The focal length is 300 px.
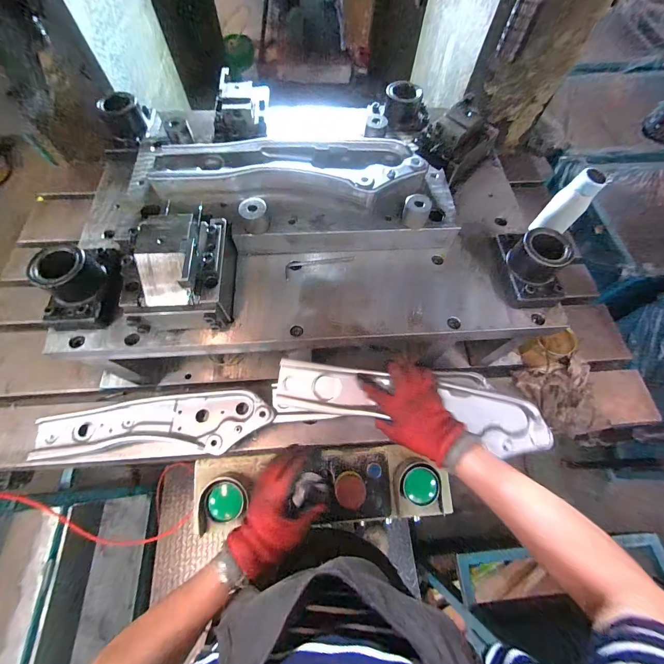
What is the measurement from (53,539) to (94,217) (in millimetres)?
959

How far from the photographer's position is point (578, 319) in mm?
699

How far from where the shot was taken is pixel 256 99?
22.14 inches

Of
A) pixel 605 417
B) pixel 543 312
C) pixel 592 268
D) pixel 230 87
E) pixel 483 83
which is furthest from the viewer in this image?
pixel 592 268

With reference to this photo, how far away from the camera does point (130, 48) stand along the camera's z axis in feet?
2.678

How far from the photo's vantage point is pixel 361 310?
46.4 centimetres

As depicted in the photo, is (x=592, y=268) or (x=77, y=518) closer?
(x=77, y=518)

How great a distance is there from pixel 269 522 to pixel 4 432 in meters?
0.644

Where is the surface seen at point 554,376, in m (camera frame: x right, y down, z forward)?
(0.473, 0.095, 0.632)

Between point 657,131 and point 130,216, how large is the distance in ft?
2.128

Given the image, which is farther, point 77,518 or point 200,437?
point 77,518

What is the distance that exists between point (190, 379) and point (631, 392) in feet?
3.111

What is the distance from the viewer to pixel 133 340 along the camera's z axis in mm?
428

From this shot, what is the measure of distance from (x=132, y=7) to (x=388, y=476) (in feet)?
4.534

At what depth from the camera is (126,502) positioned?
4.481 feet

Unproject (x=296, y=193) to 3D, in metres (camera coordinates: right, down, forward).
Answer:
(-0.059, -0.230, 0.495)

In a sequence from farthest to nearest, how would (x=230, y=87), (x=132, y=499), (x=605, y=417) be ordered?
(x=132, y=499) → (x=605, y=417) → (x=230, y=87)

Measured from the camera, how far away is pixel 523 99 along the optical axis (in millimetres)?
821

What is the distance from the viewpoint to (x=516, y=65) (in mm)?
755

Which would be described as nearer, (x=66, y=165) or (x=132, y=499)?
(x=66, y=165)

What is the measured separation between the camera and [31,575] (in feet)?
2.704

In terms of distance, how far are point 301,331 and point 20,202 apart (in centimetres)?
92.4

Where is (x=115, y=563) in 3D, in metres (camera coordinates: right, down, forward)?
(-0.960, 1.029, 1.320)
